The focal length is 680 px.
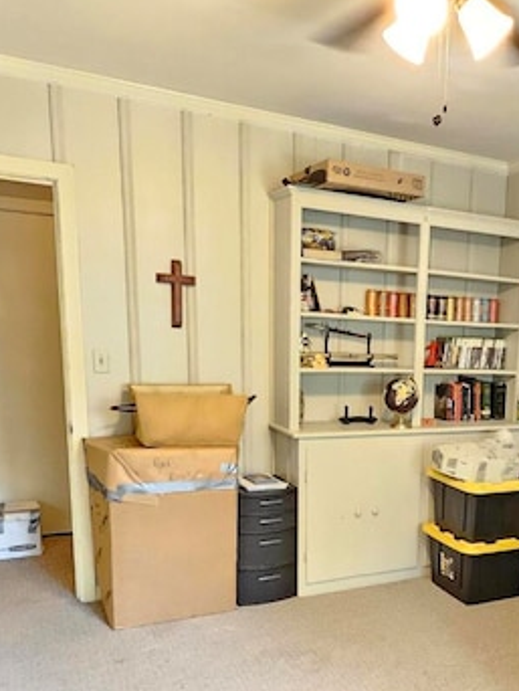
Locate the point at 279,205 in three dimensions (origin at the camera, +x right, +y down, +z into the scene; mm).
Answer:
(158, -707, 3862)

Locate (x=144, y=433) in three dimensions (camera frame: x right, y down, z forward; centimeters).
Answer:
(-52, 46, 348)

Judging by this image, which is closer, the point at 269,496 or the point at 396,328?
the point at 269,496

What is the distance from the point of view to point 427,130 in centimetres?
392

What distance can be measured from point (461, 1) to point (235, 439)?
2.30 m

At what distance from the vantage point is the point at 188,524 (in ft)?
11.0

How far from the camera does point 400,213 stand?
3772 millimetres

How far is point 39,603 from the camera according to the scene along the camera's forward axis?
12.0 ft

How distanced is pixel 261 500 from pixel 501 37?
2391 mm

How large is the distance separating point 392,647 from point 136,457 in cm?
147

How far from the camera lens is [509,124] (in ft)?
11.7

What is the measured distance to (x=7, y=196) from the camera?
4768 mm

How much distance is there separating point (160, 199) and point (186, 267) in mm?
347

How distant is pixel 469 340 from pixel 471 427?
552 mm

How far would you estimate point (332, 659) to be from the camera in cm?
282

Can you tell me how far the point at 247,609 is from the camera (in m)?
3.44

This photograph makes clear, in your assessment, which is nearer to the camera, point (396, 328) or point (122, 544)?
point (122, 544)

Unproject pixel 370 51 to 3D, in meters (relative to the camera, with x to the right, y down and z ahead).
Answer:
(0.47, -1.12, 2.84)

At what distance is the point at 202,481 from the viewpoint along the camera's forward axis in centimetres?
335

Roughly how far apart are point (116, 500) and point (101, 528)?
0.33 m
